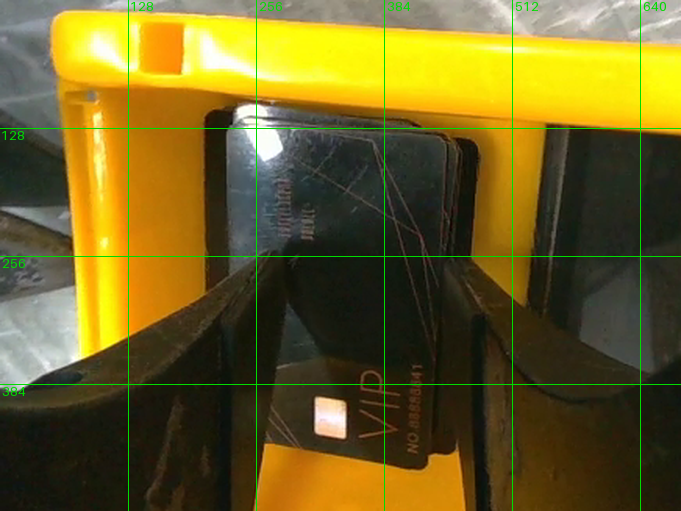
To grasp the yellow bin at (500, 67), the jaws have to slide right.
